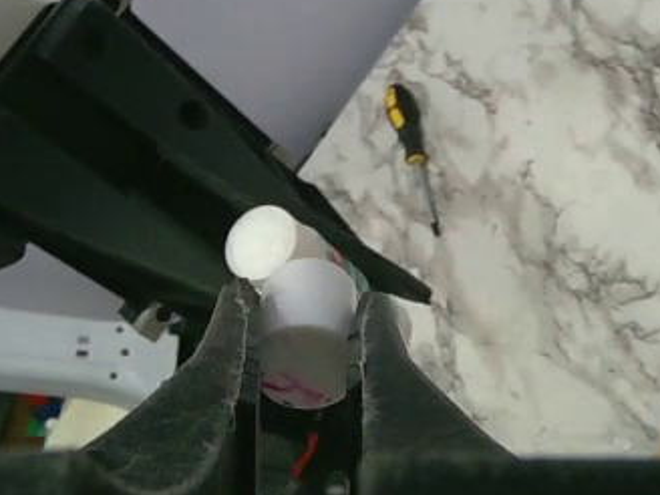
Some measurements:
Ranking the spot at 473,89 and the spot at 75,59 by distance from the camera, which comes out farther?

The spot at 473,89

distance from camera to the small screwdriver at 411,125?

About 67.7 cm

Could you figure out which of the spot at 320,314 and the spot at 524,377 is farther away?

The spot at 524,377

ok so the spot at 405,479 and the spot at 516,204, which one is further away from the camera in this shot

The spot at 516,204

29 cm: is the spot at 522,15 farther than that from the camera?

Yes

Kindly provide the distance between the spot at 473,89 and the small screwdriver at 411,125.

About 6.4 cm

